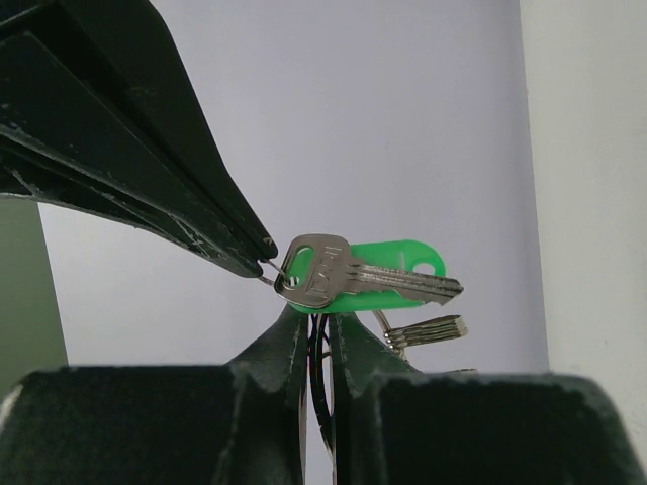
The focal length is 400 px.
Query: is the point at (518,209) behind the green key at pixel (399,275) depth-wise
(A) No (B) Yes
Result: B
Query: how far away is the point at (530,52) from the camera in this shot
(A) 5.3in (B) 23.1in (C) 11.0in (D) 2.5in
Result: B
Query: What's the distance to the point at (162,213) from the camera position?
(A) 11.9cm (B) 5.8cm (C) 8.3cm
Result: A
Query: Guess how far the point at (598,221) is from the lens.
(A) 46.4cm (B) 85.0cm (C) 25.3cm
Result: A
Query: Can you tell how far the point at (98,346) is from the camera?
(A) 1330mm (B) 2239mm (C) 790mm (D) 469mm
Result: C
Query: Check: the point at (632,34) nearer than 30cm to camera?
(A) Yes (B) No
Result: B
